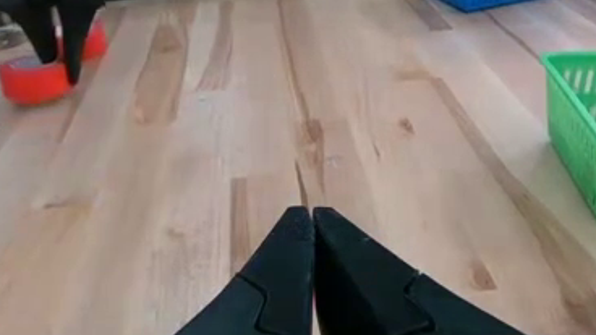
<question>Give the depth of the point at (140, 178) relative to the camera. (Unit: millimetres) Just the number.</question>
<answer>348</answer>
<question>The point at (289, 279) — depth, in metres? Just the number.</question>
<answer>0.074</answer>
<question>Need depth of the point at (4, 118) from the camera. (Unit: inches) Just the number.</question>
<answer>16.7</answer>
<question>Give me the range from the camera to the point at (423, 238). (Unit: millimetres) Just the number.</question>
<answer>292</answer>
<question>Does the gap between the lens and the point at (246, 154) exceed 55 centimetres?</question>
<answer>No.</answer>
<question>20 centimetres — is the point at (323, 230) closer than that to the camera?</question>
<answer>Yes.</answer>
